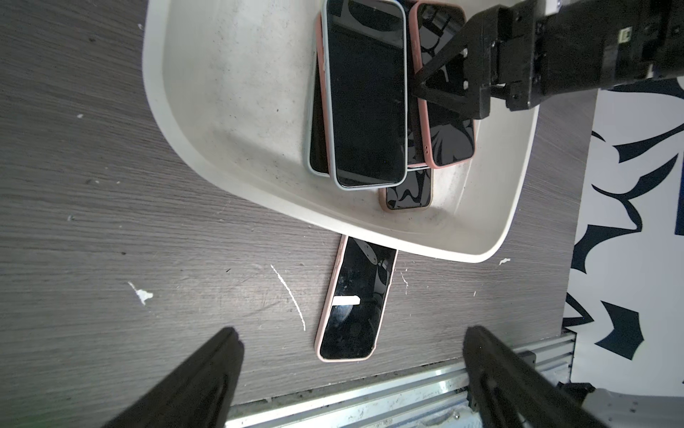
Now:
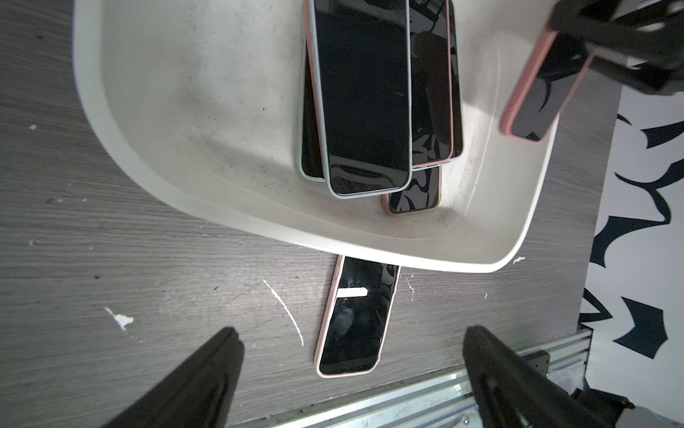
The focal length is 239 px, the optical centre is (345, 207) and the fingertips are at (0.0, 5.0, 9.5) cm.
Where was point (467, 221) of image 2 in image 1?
[456, 220]
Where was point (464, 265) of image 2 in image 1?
[453, 254]
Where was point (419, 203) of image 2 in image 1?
[413, 203]
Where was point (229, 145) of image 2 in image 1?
[246, 140]
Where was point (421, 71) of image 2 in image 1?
[415, 86]
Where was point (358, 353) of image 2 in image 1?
[356, 340]
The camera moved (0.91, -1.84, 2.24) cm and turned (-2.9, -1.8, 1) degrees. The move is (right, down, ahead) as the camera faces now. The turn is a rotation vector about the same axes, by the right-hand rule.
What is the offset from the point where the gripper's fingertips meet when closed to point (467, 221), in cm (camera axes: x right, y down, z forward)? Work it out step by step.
In image 1: (456, 220)
Lens distortion: small
Without the rotation = (456, 220) rotated by (2.9, 1.8, -1) degrees = (465, 206)
Shift in y = 206 - 221 = -15 px
Pixels from centre = 206 - 207 = -1 px
Depth = (focal length * move down - pixels from centre * move ahead) / shift = (239 * (-1.84) - (-1) * 2.24) / (-15) = (-439.76 - (-2.24)) / (-15) = -437.52 / (-15) = 29.2 cm
Right of the camera ≈ 14.8 cm
Down from the camera ≈ 1.6 cm
Offset = (right, down, depth) - fingertips = (14.8, 1.6, 29.2) - (0.0, 5.0, 9.5) = (14.8, -3.4, 19.7) cm
Is that point where the fingertips would close? no
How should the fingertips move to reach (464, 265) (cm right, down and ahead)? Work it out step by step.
In image 1: (453, 254)
Lens distortion: small
Without the rotation = (453, 254) rotated by (2.9, 1.8, -1) degrees = (462, 240)
Shift in y = 240 - 265 = -25 px
Pixels from centre = 240 - 207 = 33 px
Depth = (focal length * move down - pixels from centre * move ahead) / shift = (239 * (-1.84) - 33 * 2.24) / (-25) = (-439.76 - 73.92) / (-25) = -513.68 / (-25) = 20.5 cm
Right of the camera ≈ 10.2 cm
Down from the camera ≈ 4.7 cm
Offset = (right, down, depth) - fingertips = (10.2, 4.7, 20.5) - (0.0, 5.0, 9.5) = (10.2, -0.3, 11.0) cm
Is that point where the fingertips would close? no
